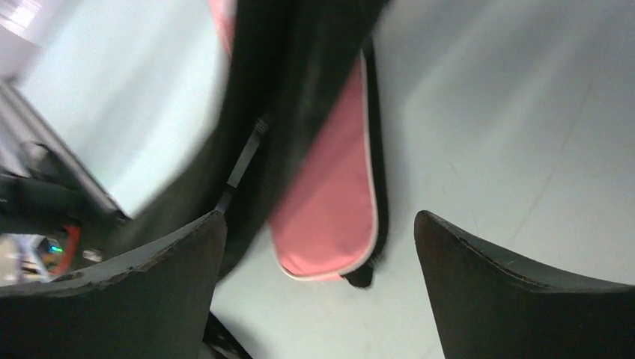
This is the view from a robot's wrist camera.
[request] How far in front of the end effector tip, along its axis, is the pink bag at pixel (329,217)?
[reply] 6 cm
